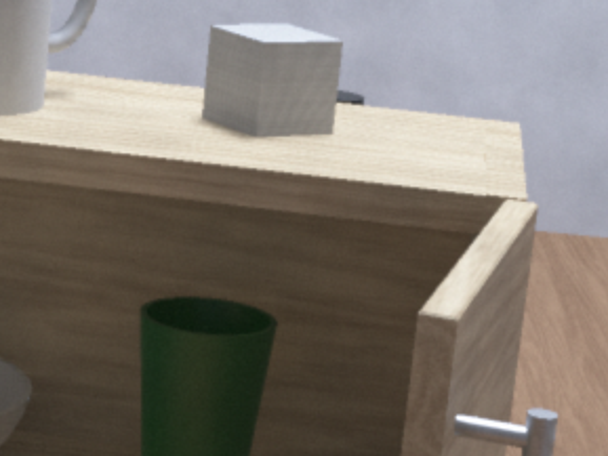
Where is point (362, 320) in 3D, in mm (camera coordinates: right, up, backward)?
(31, -48, -1190)

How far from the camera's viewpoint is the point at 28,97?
3.471 feet

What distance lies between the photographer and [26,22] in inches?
41.12

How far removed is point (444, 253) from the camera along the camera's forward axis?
3.866 ft

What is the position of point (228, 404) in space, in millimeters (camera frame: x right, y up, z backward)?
(-36, -85, -1084)

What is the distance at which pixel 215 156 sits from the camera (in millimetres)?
1009

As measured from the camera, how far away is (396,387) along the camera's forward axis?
1.197m

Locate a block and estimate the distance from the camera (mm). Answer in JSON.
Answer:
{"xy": [272, 80], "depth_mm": 1057}

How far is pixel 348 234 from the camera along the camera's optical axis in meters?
1.180

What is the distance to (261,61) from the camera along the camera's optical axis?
1.052 metres

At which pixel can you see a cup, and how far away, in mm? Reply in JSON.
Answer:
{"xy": [198, 408], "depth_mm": 1081}

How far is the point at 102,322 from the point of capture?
1201 mm
